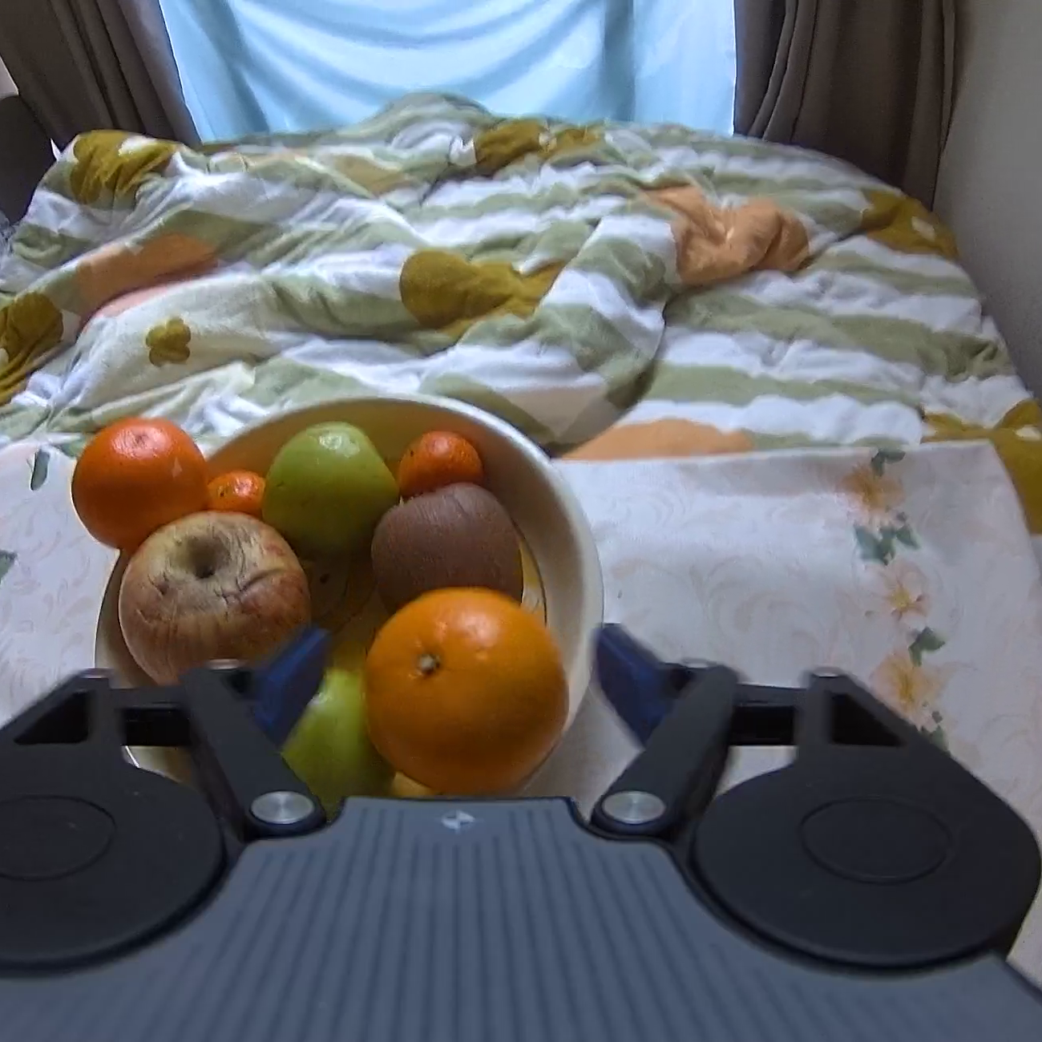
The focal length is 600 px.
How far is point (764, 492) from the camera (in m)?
0.24
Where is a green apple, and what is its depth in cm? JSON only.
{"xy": [329, 486], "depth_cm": 21.1}
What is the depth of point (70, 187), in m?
0.80
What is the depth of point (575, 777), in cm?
18.3
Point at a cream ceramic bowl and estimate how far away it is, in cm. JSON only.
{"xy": [547, 515], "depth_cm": 21.4}
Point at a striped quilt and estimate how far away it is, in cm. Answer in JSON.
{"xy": [628, 291], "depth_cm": 54.9}
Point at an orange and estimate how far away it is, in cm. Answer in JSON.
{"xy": [467, 685], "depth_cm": 13.9}
